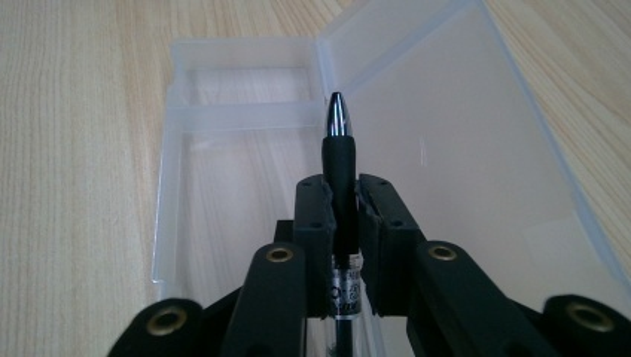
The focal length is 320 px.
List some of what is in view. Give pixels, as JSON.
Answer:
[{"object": "clear case", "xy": [447, 149]}]

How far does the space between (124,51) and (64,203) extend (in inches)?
3.51

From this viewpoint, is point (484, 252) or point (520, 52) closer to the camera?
point (484, 252)

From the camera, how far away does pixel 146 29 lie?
184mm

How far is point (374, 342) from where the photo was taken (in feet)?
0.367

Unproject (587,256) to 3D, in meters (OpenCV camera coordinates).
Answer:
(0.129, 0.037, 0.152)

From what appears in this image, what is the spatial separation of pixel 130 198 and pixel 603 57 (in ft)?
0.973

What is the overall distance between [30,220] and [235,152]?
8.8cm

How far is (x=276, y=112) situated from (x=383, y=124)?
5.7 cm

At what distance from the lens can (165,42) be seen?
0.182 meters

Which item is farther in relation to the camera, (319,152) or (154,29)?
(154,29)

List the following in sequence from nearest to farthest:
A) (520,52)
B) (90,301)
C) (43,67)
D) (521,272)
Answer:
1. (90,301)
2. (521,272)
3. (43,67)
4. (520,52)

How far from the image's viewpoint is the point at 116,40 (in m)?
0.178

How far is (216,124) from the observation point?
0.161 metres

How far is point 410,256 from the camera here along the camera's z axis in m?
0.074

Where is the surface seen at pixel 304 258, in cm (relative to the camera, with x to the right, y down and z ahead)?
(-0.2, 1.7, 6.8)

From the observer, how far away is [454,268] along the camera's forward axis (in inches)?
2.51

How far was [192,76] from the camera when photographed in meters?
0.173
